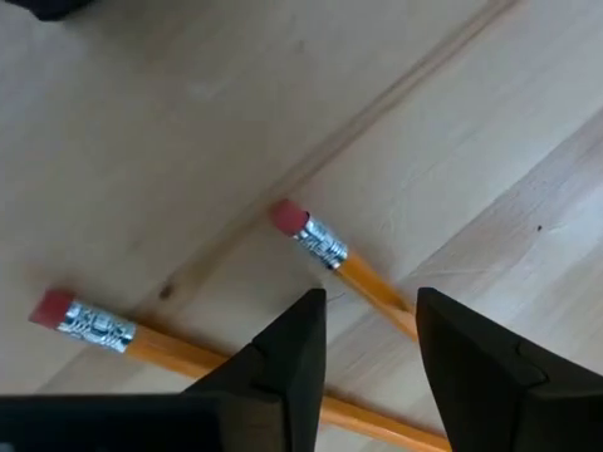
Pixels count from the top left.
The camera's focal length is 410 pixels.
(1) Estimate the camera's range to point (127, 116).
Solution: About 7.1 cm from the camera.
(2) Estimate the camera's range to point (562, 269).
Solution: About 11.6 cm from the camera.
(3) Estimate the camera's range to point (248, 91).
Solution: About 7.5 cm from the camera.
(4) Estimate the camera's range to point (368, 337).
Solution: About 10.8 cm from the camera.
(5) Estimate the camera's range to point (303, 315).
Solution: About 8.6 cm from the camera.
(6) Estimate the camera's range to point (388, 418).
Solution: About 12.5 cm from the camera.
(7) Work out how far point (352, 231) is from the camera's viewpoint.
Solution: Roughly 9.2 cm.
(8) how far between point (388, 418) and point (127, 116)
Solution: About 11.1 cm.
